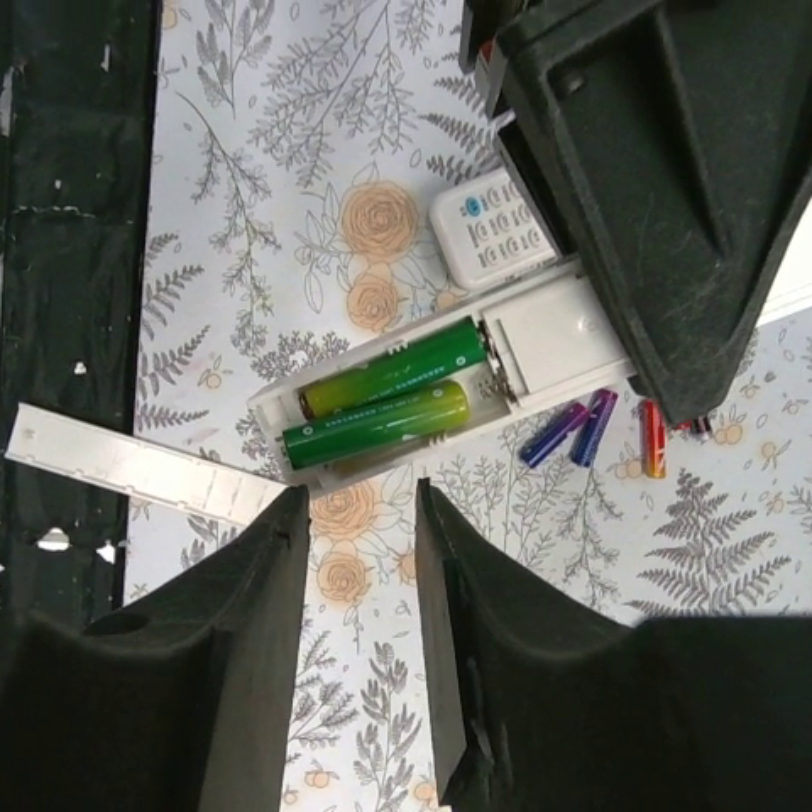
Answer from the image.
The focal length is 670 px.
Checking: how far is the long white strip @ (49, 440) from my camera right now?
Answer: 33.3 centimeters
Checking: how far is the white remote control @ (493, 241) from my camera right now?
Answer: 31.9 centimeters
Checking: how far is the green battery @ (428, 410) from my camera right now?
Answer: 15.0 centimeters
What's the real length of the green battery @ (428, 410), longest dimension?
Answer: 4.2 centimeters
